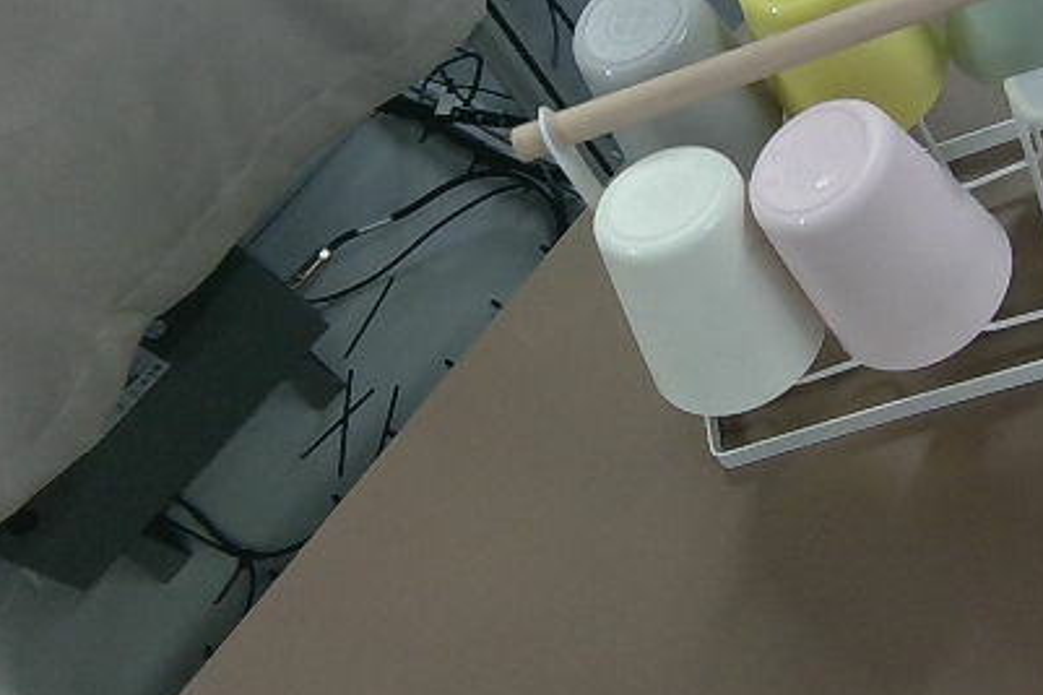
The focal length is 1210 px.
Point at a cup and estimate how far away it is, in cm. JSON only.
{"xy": [898, 258], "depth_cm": 41.4}
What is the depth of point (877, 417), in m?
0.528
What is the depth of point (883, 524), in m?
0.502
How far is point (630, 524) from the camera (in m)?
0.549
